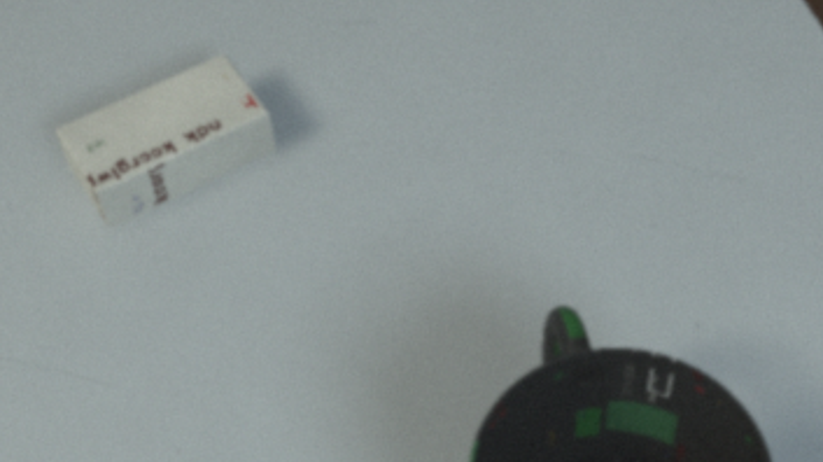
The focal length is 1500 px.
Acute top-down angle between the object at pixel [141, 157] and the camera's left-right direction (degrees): 31
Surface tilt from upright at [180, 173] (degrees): 0
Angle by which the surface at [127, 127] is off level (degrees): 0
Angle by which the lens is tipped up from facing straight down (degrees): 37
